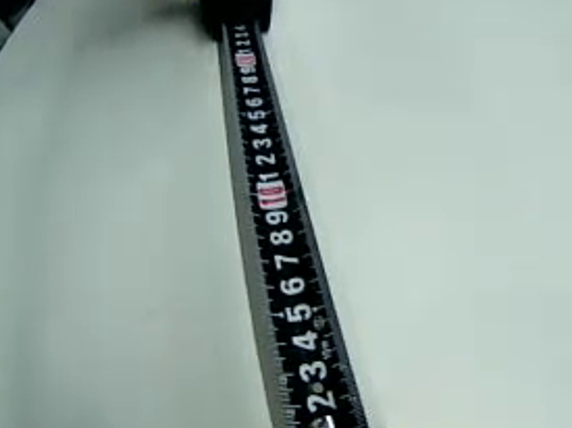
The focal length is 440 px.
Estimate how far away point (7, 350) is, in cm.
14.1
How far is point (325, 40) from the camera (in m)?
0.255
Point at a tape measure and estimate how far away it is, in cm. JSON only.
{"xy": [315, 399], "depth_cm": 12.4}
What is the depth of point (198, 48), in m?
0.253
